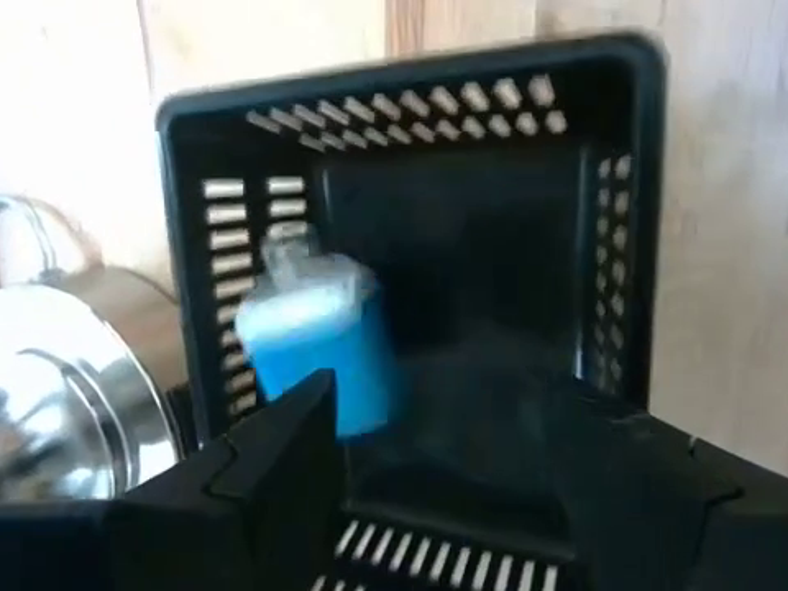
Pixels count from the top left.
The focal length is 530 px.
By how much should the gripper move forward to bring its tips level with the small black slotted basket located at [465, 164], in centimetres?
Looks like 6.4 centimetres.

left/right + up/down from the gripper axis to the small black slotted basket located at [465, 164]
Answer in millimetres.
The gripper should go 11 millimetres right and 39 millimetres up.

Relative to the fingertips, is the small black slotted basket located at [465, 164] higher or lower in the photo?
The small black slotted basket located at [465, 164] is higher in the photo.

